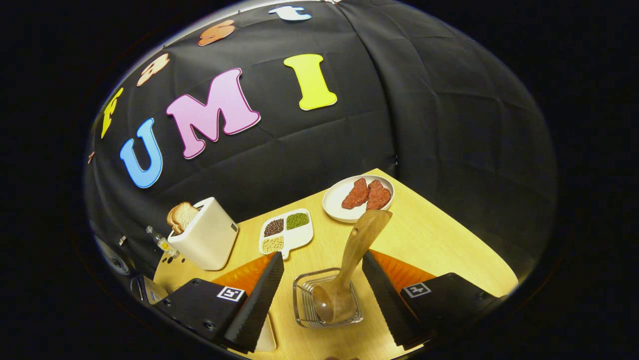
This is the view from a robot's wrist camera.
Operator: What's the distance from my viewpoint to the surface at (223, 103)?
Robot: 44.6 cm
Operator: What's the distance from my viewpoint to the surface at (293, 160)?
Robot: 61.7 cm
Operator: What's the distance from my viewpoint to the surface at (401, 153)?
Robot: 76.1 cm
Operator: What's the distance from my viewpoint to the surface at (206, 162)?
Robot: 50.2 cm
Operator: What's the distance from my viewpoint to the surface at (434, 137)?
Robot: 58.8 cm
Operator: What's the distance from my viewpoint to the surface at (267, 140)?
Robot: 55.7 cm
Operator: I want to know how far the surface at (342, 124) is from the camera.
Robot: 62.6 cm
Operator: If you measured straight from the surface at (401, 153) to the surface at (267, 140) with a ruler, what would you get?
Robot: 66.2 cm
